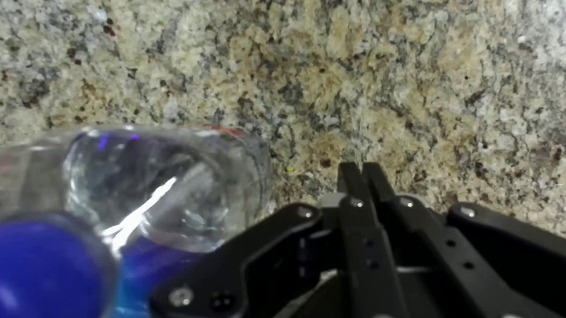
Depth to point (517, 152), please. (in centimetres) 23.2
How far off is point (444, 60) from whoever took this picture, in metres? 0.226
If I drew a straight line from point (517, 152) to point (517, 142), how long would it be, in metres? 0.006
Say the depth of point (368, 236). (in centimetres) 10.2
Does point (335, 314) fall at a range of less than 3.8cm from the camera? No
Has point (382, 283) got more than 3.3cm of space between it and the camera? Yes
